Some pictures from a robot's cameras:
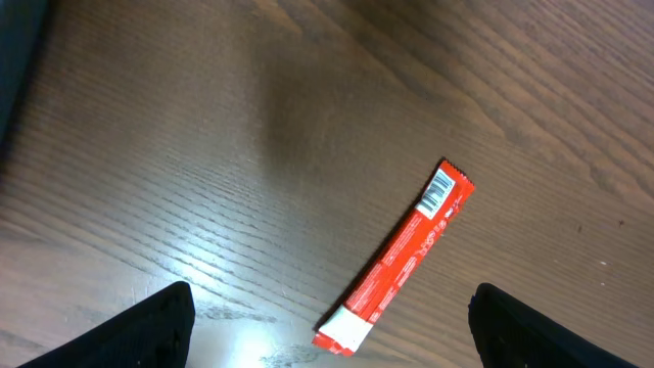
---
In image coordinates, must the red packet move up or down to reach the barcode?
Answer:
up
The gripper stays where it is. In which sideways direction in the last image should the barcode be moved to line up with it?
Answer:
left
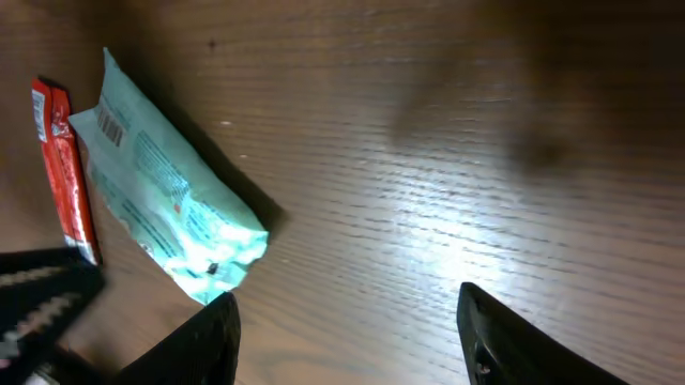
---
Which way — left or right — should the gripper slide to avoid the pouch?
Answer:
right
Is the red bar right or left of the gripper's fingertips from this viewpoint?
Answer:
left
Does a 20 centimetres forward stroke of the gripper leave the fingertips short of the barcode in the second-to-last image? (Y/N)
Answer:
N
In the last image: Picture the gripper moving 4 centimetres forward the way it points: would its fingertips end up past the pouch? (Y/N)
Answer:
N
